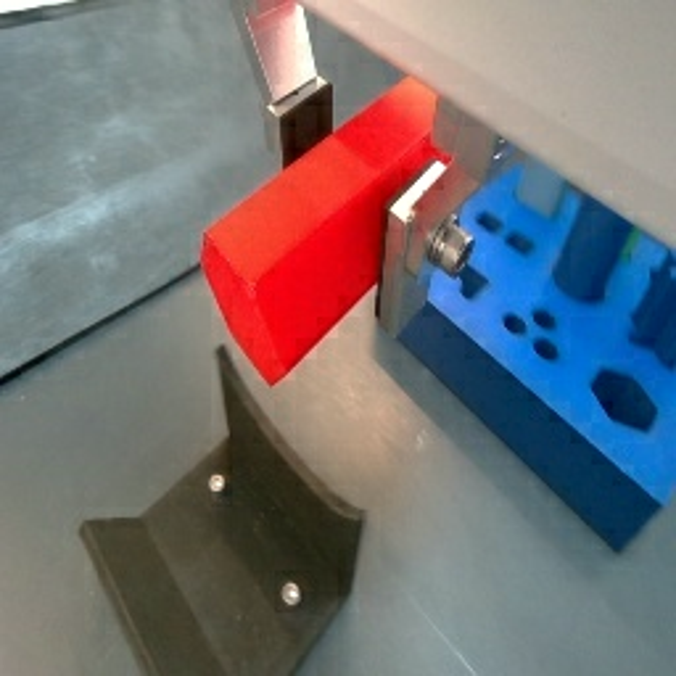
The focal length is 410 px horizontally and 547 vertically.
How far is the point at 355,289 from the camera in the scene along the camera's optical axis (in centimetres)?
13.0

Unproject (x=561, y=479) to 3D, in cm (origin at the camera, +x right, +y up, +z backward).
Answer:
(16.5, -7.6, -29.2)

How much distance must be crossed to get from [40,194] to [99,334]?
100 mm

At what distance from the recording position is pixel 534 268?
1.192 ft

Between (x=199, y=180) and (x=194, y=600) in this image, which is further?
(x=199, y=180)

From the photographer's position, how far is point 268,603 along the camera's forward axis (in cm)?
24.2

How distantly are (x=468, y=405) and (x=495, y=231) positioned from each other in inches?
5.88

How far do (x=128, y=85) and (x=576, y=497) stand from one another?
466mm

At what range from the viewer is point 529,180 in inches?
16.18

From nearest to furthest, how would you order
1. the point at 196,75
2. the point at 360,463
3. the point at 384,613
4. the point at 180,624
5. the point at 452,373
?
1. the point at 180,624
2. the point at 384,613
3. the point at 360,463
4. the point at 452,373
5. the point at 196,75

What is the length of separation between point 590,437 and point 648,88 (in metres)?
0.256

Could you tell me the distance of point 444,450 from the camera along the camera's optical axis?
0.315m

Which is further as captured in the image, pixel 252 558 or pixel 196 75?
pixel 196 75

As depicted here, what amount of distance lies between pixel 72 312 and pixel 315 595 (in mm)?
270

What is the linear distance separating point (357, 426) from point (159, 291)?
0.216 m

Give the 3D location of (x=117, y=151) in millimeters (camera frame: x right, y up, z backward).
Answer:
(-199, 130, -382)

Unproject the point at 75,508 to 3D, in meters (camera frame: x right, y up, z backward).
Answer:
(-0.171, -0.086, -0.274)

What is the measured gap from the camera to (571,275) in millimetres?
338

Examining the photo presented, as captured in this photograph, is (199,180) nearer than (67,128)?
No

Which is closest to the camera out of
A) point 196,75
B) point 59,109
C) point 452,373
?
point 452,373

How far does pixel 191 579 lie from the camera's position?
0.247 metres

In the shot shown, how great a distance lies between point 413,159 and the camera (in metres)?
0.127

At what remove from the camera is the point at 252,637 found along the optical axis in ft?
0.761
